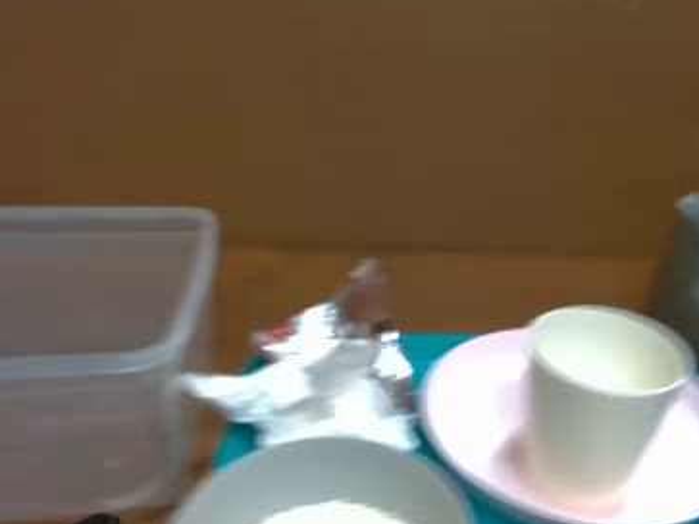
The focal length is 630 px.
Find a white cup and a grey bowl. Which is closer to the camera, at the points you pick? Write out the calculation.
White cup: at (609, 357), depth: about 33.6 cm
Grey bowl: at (314, 471), depth: about 29.8 cm
Depths: 29.8 < 33.6
Closer to the camera: grey bowl
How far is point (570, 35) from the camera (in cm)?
54.5
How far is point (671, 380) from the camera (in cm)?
30.1
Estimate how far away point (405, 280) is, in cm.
56.7
